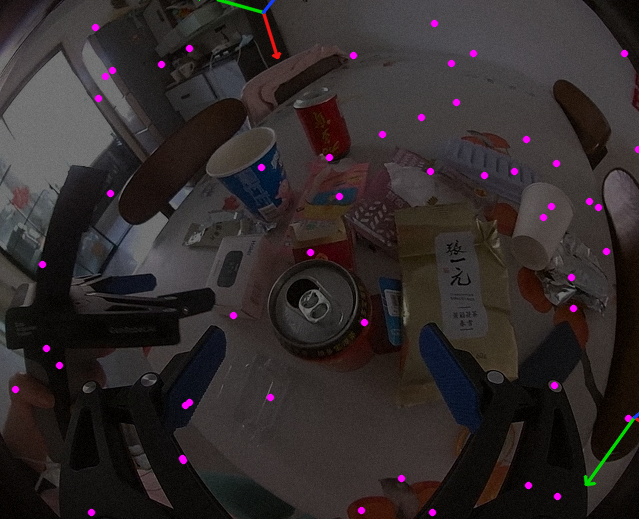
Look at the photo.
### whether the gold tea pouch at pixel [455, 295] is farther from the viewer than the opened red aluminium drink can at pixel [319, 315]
Yep.

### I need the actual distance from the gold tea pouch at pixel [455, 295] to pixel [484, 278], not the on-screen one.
3.4 centimeters.

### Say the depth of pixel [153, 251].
39.5 centimeters.

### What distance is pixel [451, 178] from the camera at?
26.7 centimeters.

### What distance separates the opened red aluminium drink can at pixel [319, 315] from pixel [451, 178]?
25.7 centimeters.

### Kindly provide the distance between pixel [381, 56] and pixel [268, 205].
88.1 centimeters.

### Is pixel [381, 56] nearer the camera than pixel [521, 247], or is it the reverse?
Pixel [521, 247].

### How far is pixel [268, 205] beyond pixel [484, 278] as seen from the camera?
11.0 centimeters.

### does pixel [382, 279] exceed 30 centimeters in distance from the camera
Nope.

